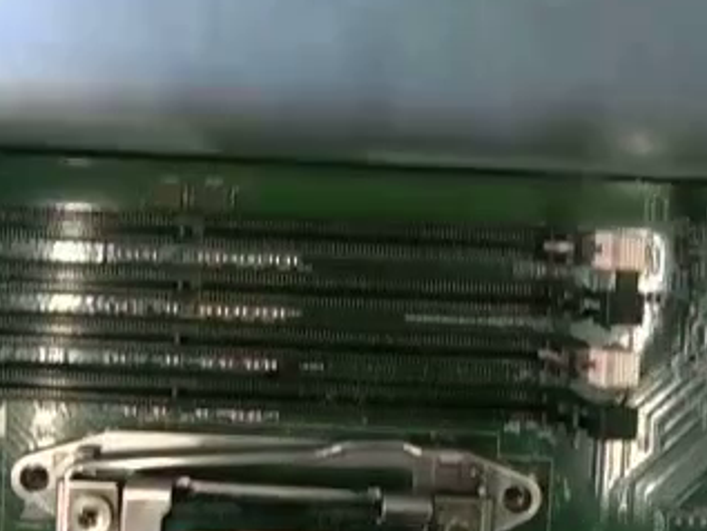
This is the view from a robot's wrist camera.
The z-distance from the camera to the spot at pixel [458, 284] is 174 millimeters.
The spot at pixel [103, 302] has a depth from the camera of 172 millimeters.
The camera depth at the spot at pixel [621, 221] is 177 millimeters.
The spot at pixel [128, 389] appears at a camera distance of 173 millimeters.
Measured from the camera, the spot at pixel [594, 304] is 164 millimeters away.
The spot at pixel [478, 471] is at a depth of 175 millimeters.
The distance from the camera to the spot at pixel [103, 257] is 171 millimeters.
